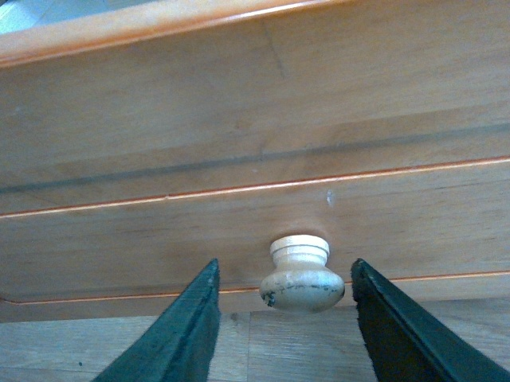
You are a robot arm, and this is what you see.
What is the distance that the fingertips are from the knob near 301,286 (m)? A rough figure will do.
0.01 m
